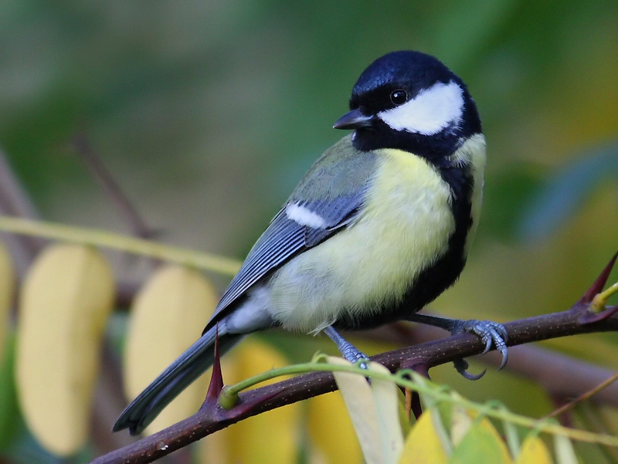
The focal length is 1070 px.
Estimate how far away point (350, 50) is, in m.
0.340
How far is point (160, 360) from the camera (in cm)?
26.6
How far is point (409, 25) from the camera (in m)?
0.338
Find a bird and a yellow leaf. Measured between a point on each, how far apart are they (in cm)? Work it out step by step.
Bird: pixel (360, 226), depth ≈ 28.0 cm
Yellow leaf: pixel (62, 342), depth ≈ 26.1 cm
Offset in the image plane ≈ 7.9 cm
Depth offset = 28.0 - 26.1 = 1.9 cm
Total distance = sqrt(offset in the image plane^2 + depth offset^2) = sqrt(7.9^2 + 1.9^2) = 8.1 cm
